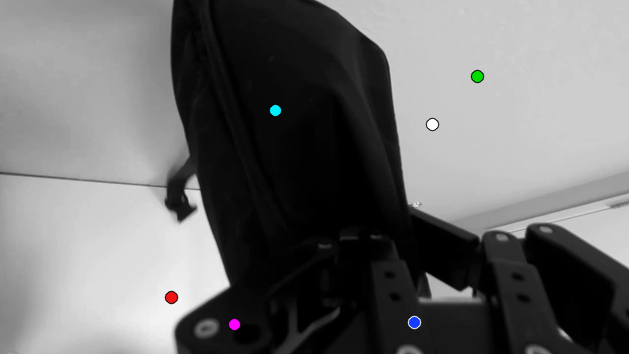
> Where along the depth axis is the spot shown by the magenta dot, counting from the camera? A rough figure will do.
9 centimetres.
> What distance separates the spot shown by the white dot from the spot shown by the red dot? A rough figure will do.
58 centimetres.
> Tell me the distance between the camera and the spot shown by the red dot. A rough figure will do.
66 centimetres.
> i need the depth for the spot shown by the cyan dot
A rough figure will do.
14 centimetres.
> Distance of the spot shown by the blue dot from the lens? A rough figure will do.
8 centimetres.
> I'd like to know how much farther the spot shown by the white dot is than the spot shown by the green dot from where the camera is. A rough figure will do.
11 centimetres.
